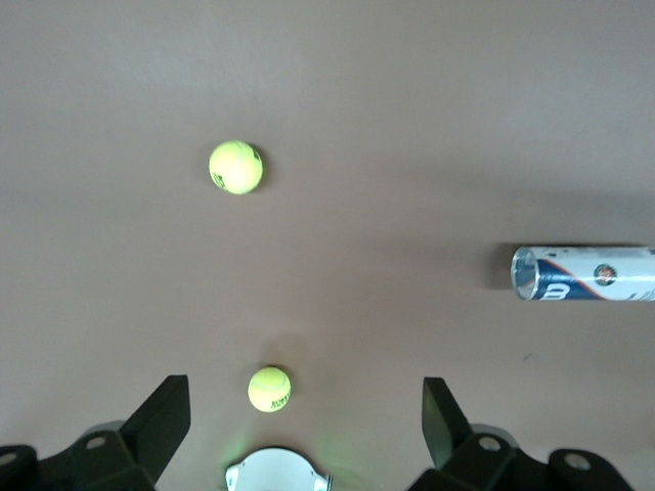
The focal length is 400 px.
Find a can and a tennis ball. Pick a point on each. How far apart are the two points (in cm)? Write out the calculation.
Can: pixel (547, 273), depth ≈ 52.4 cm
Tennis ball: pixel (235, 163), depth ≈ 51.2 cm
Difference in the image plane ≈ 43.4 cm
Depth difference = 52.4 - 51.2 = 1.2 cm
Total distance = √(difference in the image plane² + depth difference²) = √(43.4² + 1.2²) = 43.4 cm
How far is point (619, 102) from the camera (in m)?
0.517
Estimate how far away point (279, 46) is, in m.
0.506
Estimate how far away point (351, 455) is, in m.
0.728
